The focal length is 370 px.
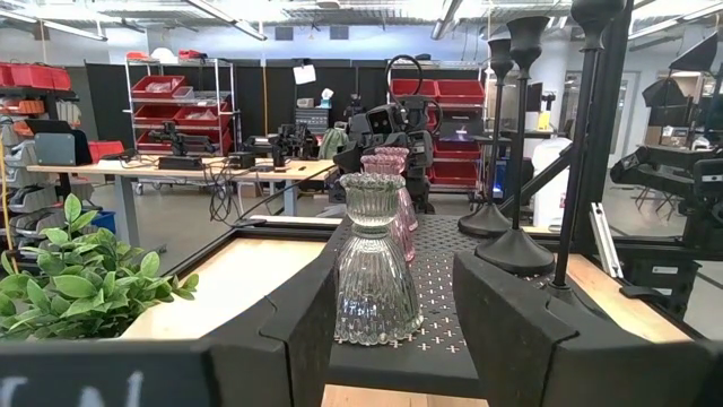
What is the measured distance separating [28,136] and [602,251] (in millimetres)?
3247

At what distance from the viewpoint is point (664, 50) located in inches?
180.85

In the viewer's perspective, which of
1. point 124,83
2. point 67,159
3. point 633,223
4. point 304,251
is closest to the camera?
point 304,251

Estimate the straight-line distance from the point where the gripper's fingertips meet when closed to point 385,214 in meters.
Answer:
0.110

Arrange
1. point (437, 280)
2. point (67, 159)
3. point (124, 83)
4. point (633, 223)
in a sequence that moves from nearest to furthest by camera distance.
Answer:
1. point (437, 280)
2. point (67, 159)
3. point (633, 223)
4. point (124, 83)

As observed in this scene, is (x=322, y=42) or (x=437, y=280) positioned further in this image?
(x=322, y=42)

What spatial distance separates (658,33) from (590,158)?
551.6 cm

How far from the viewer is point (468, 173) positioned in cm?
498.9

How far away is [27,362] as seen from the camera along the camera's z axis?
35mm

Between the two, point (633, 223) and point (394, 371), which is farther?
point (633, 223)

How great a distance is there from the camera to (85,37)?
16.734 ft

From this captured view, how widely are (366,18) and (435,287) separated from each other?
18.469ft

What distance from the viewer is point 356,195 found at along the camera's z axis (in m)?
0.217

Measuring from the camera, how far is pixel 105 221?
10.416 feet

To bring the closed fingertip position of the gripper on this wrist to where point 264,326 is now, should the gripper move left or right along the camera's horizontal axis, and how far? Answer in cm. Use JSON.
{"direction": "left", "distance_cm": 2.7}

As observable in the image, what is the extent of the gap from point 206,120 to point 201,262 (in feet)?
16.367

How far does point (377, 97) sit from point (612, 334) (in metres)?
5.310

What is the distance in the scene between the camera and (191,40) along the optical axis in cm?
534.2

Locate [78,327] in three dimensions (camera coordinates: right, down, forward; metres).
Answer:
(-0.251, 0.105, 0.316)

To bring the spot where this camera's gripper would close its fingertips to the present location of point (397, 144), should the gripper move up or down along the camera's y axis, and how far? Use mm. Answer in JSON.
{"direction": "up", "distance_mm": 116}

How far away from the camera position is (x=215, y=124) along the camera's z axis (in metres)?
5.103

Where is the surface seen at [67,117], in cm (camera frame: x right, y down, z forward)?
(-211.4, -63.7, 256.7)

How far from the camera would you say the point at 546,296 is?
2.95 inches

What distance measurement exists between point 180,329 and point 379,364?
366mm

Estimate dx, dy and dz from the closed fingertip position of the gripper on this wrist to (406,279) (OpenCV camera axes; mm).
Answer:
(15, 26, 117)

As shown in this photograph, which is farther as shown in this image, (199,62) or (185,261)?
(199,62)

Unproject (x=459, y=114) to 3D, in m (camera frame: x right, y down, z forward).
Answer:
(1.271, -1.237, 4.916)
